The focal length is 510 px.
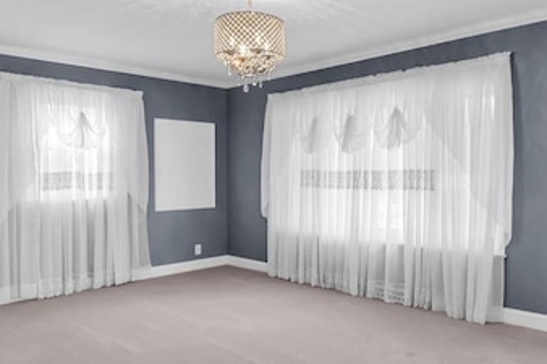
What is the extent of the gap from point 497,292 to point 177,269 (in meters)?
3.97

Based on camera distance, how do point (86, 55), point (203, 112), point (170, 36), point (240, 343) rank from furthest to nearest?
point (203, 112)
point (86, 55)
point (170, 36)
point (240, 343)

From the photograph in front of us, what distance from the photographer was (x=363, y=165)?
5.32 metres

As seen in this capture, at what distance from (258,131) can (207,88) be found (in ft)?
3.07

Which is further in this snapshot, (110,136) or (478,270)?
(110,136)

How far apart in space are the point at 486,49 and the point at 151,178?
4.13 m

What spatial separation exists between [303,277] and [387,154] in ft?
5.95

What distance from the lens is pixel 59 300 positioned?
213 inches

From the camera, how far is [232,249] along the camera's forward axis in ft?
23.7

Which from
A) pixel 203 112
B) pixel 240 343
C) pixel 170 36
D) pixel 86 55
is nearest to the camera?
pixel 240 343

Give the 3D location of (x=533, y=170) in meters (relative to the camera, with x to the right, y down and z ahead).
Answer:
(2.16, -0.09, 4.07)

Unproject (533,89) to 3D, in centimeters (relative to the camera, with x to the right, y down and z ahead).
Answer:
(216, -76, 406)

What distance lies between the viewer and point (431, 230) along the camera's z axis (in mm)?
4692

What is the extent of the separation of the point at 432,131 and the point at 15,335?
3.95 m

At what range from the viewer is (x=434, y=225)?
4.67 meters

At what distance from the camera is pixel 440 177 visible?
4.61m

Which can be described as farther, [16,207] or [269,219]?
[269,219]

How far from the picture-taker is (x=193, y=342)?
402cm

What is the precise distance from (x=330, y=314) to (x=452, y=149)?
187cm

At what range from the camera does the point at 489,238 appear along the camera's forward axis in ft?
13.9

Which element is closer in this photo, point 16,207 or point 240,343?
point 240,343

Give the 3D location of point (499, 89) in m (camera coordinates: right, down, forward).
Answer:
(1.93, -0.79, 4.19)

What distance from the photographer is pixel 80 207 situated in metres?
5.74
